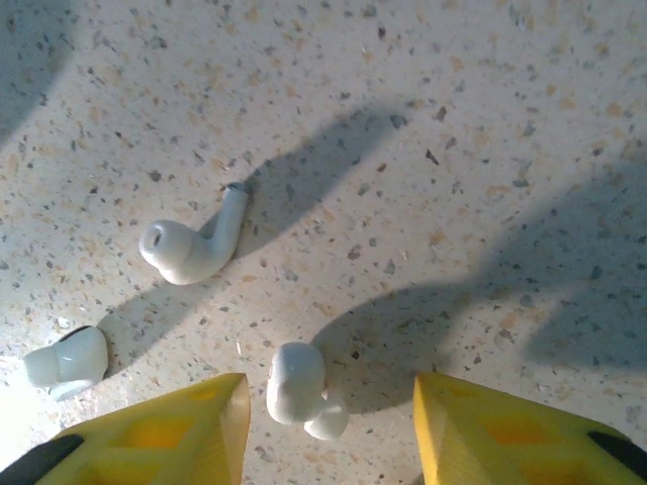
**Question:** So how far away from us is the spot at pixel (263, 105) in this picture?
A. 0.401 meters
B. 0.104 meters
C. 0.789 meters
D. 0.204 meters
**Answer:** B.

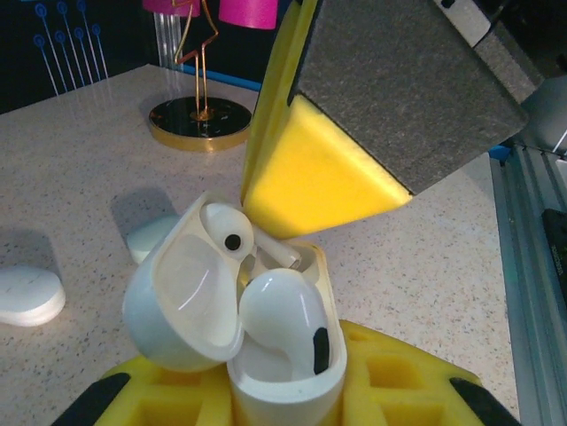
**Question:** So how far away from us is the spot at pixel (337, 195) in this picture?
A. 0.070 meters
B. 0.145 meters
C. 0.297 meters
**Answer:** A.

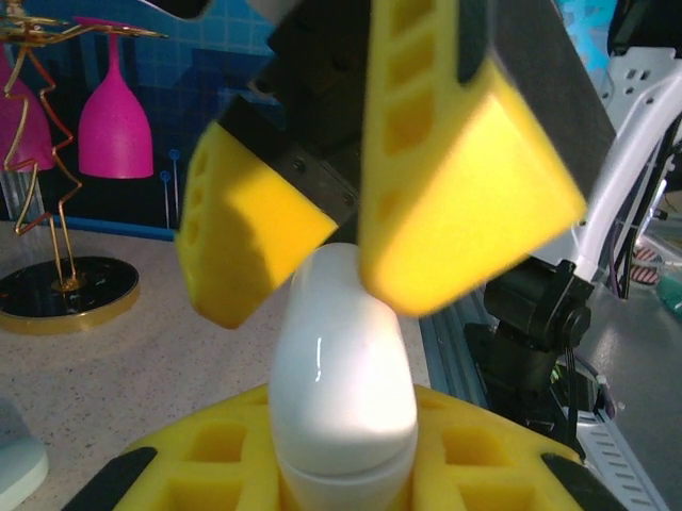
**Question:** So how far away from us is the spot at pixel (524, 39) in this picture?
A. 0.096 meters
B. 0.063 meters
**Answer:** B.

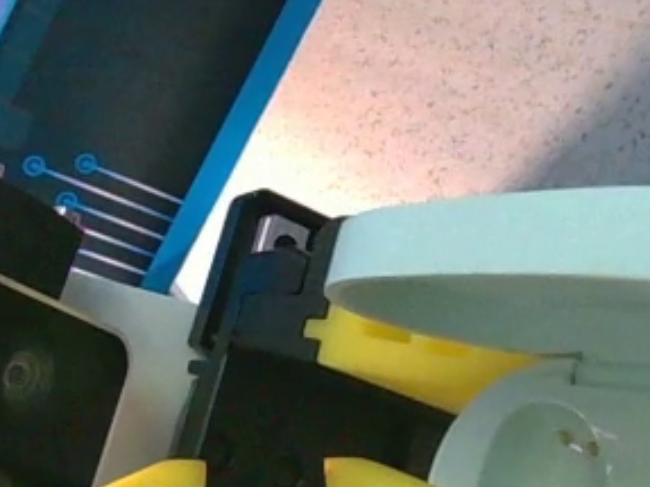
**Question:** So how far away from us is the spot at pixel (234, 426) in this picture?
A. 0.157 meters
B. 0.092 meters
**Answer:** A.

